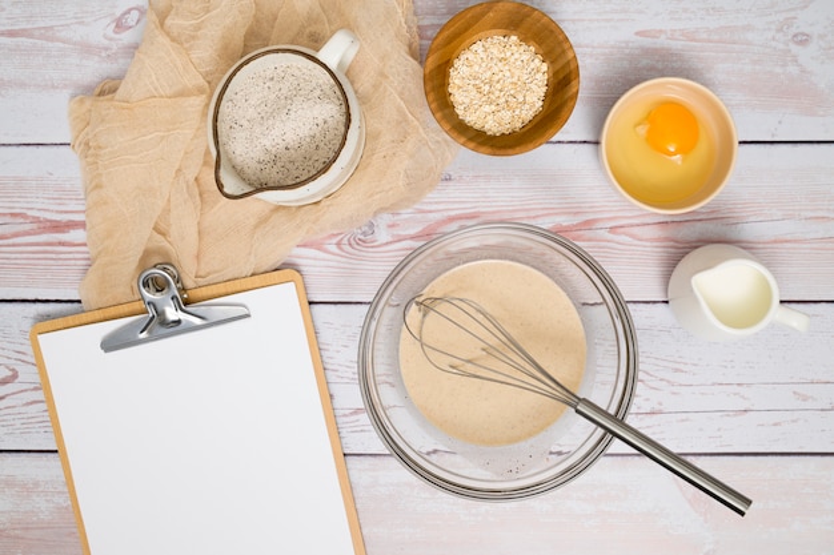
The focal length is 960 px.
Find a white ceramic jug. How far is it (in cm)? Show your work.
Pixel: (351, 132)
Edge pixels: (255, 194), (340, 29)
Size in the image = √((340 - 255)² + (194 - 29)²) = 186 px
Actual size ≈ 13.9 cm
Depth = focal length × actual size / size in the image = 960 × 13.9 / 186 = 71.7 cm
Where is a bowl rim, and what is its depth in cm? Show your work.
Pixel: (538, 483)
Edge pixels: (371, 422), (629, 313)
Size in the image = √((629 - 371)² + (422 - 313)²) = 280 px
Actual size ≈ 22.0 cm
Depth = focal length × actual size / size in the image = 960 × 22.0 / 280 = 75.4 cm
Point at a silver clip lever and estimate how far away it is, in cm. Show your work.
Pixel: (167, 313)
Edge pixels: (101, 340), (245, 306)
Size in the image = √((245 - 101)² + (340 - 306)²) = 148 px
Actual size ≈ 11.8 cm
Depth = focal length × actual size / size in the image = 960 × 11.8 / 148 = 76.5 cm
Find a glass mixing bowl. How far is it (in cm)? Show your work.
Pixel: (542, 447)
Edge pixels: (409, 469), (593, 261)
Size in the image = √((593 - 409)² + (469 - 261)²) = 278 px
Actual size ≈ 22.0 cm
Depth = focal length × actual size / size in the image = 960 × 22.0 / 278 = 76.0 cm
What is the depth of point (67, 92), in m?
0.789
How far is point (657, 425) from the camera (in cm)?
78.1
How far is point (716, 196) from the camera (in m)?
0.768
